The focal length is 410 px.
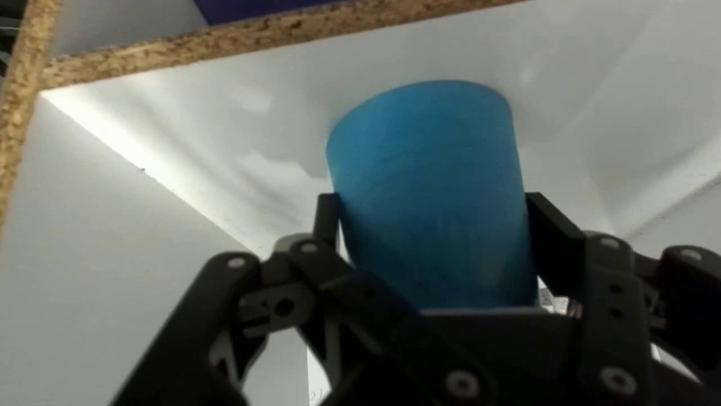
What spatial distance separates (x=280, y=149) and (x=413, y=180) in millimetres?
62

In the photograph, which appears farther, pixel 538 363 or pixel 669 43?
pixel 669 43

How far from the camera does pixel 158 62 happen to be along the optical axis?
0.420 ft

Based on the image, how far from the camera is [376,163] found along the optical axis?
142mm

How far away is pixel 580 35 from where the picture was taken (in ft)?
0.419

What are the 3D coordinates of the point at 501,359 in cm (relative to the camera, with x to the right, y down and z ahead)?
(2.8, 3.1, 8.3)

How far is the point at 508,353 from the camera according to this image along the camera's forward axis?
85 mm

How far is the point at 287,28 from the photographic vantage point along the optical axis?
123 mm

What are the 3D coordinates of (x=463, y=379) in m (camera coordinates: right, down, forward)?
(0.017, 0.030, 0.070)

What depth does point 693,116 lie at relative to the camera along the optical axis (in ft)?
0.561

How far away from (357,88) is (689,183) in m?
0.206

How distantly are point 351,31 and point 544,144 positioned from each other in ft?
0.349

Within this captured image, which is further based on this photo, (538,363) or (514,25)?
(514,25)

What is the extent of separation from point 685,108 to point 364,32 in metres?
0.137

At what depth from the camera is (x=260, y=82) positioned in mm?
136

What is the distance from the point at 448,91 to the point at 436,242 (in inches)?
2.07

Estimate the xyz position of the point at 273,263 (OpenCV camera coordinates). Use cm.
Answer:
(-2.5, 1.7, 11.6)

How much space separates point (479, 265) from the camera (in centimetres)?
12.7

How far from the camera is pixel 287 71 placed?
13.2cm

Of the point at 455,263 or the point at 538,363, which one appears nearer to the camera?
the point at 538,363

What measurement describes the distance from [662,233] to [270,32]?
0.929 ft
